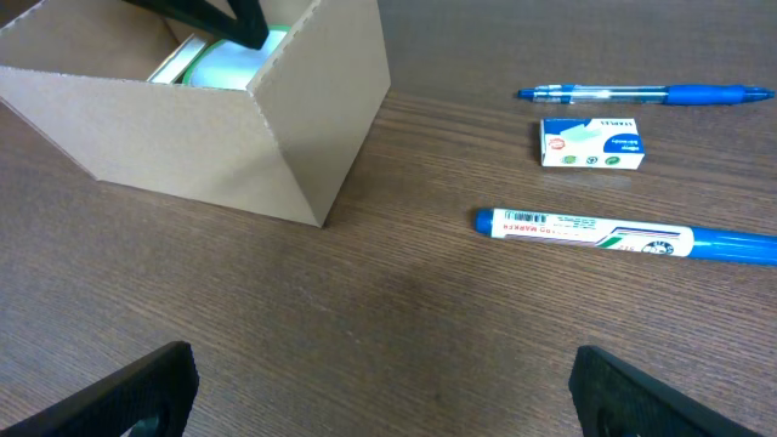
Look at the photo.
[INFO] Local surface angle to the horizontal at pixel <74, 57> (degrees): 89
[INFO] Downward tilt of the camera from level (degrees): 56
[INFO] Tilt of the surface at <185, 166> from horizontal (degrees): 87
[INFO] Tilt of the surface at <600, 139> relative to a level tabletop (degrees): 2
